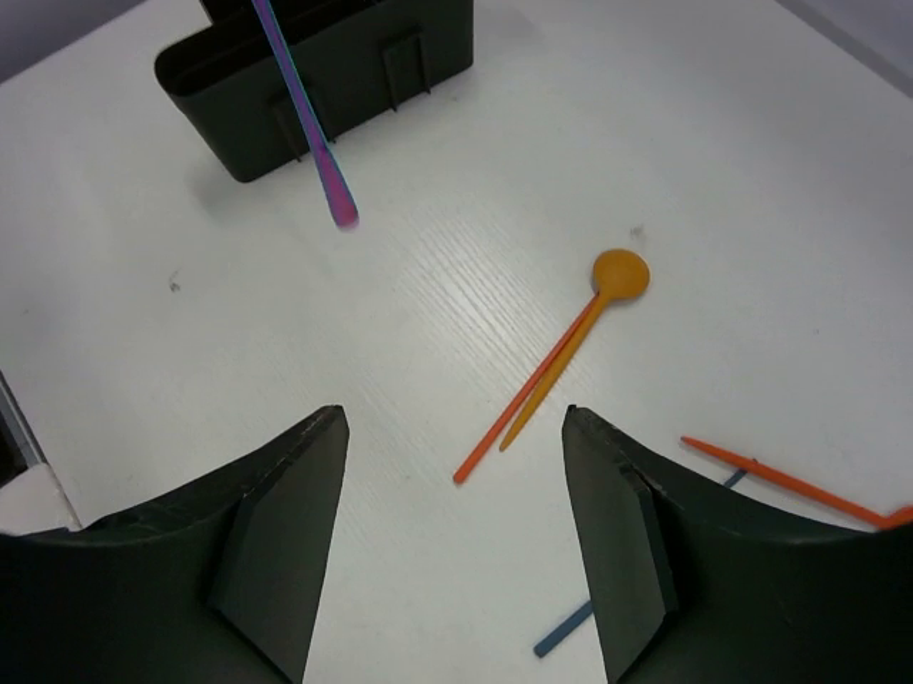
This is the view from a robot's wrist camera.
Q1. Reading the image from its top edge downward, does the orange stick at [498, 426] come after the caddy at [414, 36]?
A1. yes

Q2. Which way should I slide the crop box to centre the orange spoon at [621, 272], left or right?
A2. right

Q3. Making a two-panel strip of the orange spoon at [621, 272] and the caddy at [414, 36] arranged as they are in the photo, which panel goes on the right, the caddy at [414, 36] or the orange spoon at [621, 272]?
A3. the orange spoon

